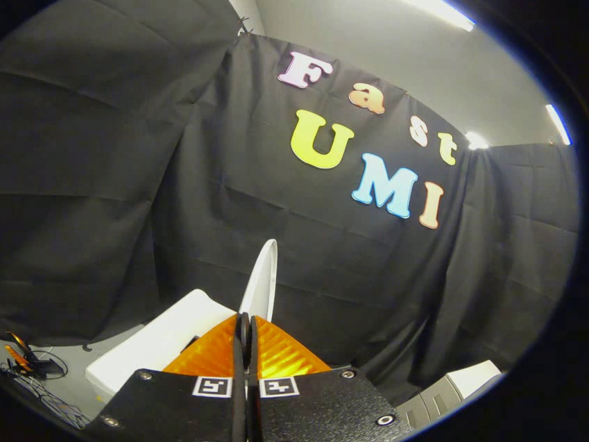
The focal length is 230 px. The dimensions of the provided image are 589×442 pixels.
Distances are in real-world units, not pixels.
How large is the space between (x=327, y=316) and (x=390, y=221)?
0.666 meters

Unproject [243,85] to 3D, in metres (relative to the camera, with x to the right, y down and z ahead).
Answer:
(-0.234, -0.852, 1.008)

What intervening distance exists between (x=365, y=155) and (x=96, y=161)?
4.074 feet

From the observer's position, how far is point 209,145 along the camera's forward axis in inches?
37.50

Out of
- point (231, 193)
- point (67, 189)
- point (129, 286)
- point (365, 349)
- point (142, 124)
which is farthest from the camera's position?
point (365, 349)

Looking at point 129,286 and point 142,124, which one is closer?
point 142,124

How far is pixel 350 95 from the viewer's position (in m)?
1.206

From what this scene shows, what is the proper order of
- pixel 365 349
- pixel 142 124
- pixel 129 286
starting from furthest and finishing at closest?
1. pixel 365 349
2. pixel 129 286
3. pixel 142 124

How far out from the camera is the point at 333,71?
3.901 feet

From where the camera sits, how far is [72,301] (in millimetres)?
424

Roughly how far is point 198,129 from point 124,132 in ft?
1.344

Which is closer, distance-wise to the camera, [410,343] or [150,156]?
[150,156]

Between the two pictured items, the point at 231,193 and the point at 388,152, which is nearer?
the point at 231,193

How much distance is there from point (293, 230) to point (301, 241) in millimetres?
72

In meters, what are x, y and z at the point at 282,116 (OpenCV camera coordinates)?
(-0.043, -0.628, 1.086)

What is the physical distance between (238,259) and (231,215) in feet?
0.783

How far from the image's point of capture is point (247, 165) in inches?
40.27

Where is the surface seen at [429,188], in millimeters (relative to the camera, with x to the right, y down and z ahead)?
(870, -231, 1249)

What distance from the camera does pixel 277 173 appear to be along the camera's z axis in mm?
1065

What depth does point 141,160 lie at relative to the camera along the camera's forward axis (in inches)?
26.97

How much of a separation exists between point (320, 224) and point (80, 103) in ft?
3.697

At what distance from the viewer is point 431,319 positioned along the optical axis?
41.43 inches

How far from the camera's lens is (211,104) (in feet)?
3.101
